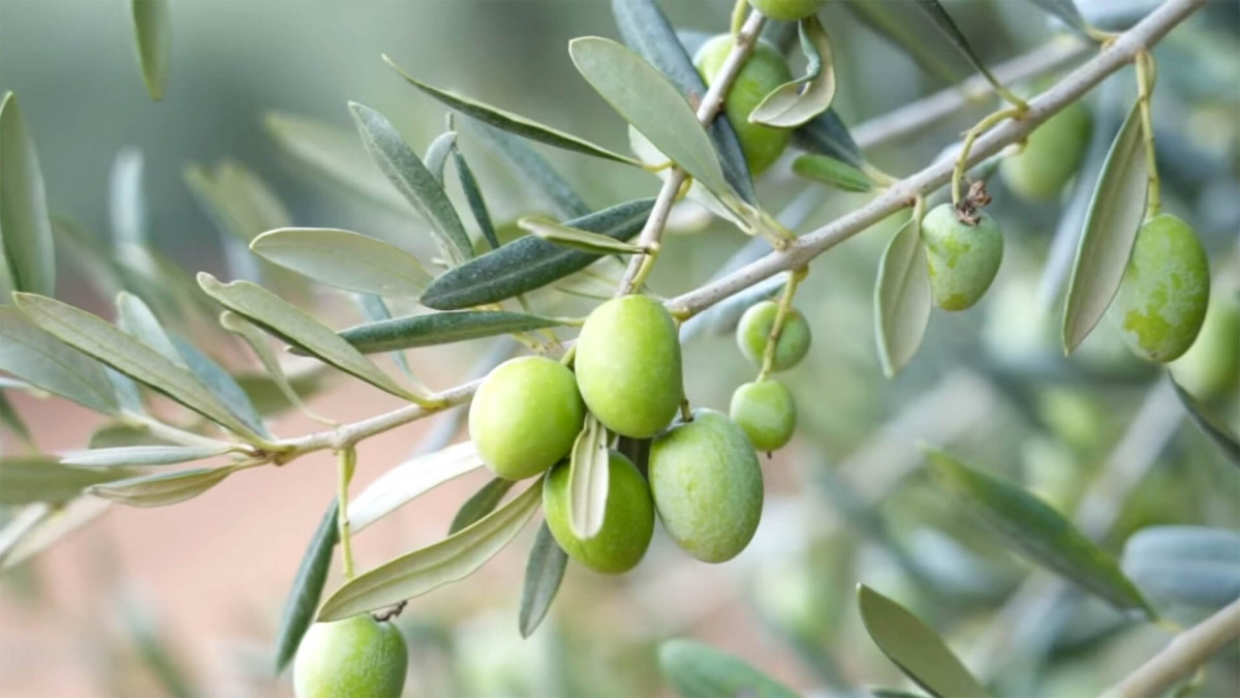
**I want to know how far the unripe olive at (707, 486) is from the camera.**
0.265 metres.

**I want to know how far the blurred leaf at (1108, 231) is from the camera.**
0.290 metres.

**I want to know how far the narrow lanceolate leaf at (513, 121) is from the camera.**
0.286 metres.

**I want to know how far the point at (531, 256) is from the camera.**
0.286 metres.

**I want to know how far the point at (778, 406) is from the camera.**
0.291 metres.

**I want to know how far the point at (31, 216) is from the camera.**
0.326 metres.

